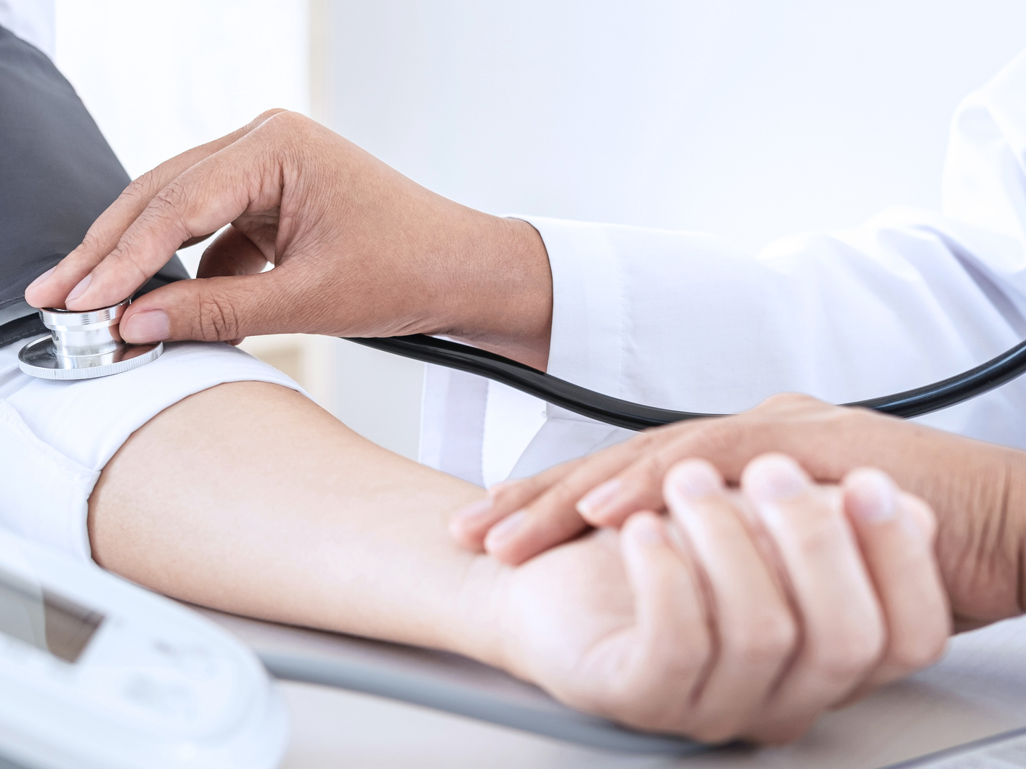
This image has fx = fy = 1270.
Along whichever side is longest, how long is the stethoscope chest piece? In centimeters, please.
4.5 cm.

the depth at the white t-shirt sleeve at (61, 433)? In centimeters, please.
38.3 cm.

